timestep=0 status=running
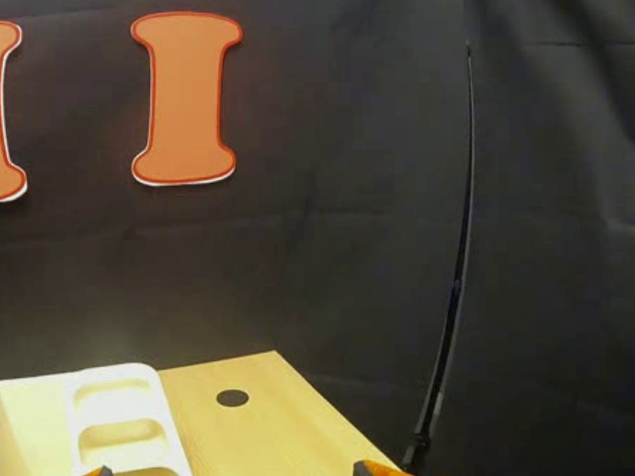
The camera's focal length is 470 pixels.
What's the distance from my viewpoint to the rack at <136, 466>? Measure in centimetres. 33.2
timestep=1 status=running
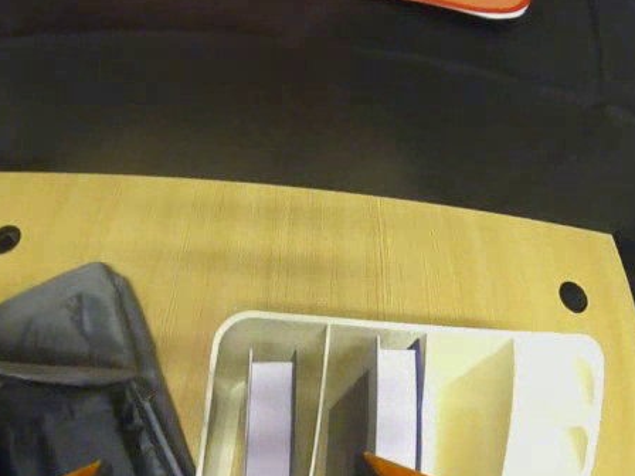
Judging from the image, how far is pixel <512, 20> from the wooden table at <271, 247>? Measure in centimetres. 45.8
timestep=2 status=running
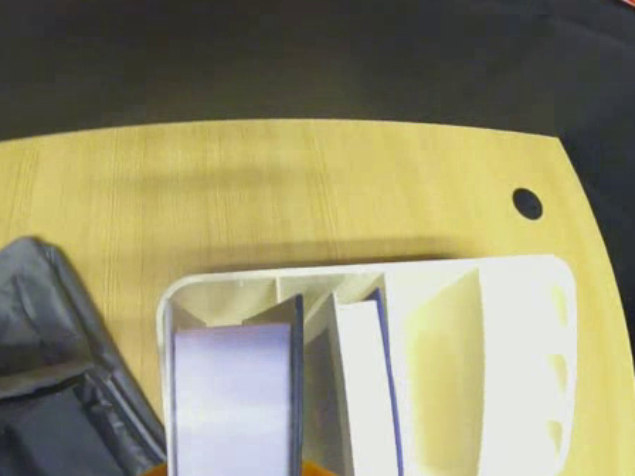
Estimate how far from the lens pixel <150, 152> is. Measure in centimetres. 59.6
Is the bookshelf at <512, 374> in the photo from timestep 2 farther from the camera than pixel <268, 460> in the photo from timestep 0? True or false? False.
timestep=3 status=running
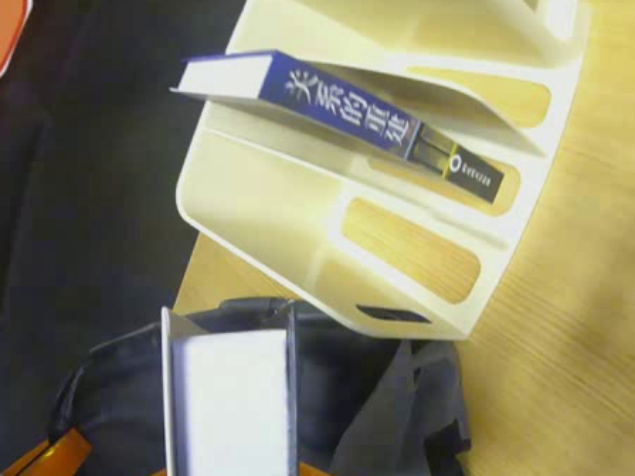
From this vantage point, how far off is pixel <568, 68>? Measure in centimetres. 31.3
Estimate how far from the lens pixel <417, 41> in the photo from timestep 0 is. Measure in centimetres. 87.3
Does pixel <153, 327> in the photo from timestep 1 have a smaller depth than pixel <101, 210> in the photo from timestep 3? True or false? True.
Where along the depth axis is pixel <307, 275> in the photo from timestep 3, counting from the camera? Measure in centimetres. 37.2
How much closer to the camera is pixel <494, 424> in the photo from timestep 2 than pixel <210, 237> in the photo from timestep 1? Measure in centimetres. 29.2
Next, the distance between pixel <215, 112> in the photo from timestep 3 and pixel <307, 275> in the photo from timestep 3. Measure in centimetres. 18.0
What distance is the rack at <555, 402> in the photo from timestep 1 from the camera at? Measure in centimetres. 36.0
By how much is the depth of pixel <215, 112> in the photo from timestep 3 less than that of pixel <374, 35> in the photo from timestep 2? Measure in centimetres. 8.9
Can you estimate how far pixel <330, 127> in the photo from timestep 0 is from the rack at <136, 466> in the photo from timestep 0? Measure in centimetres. 70.9
